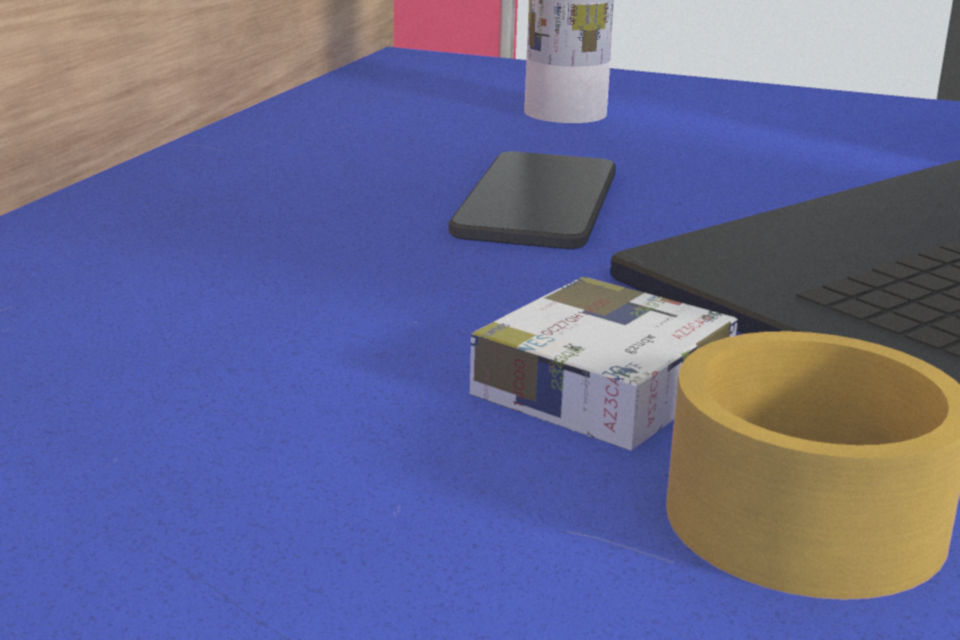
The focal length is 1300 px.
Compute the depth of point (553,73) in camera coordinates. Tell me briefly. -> Close to 90.6 cm.
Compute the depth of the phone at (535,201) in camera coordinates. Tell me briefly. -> Close to 71.8 cm.
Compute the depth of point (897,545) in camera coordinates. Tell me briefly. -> Close to 38.4 cm.
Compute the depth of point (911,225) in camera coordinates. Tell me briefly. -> Close to 68.4 cm.
